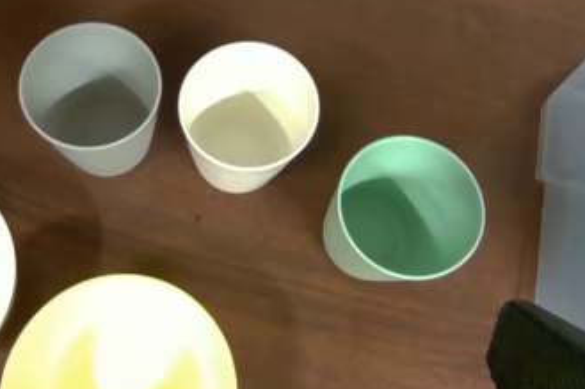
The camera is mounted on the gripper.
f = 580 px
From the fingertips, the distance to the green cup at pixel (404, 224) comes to 12 in.
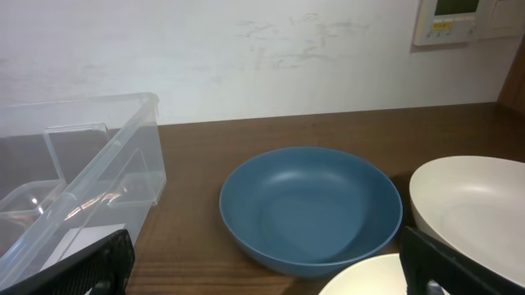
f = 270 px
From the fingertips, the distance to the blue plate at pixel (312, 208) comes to 10 in.
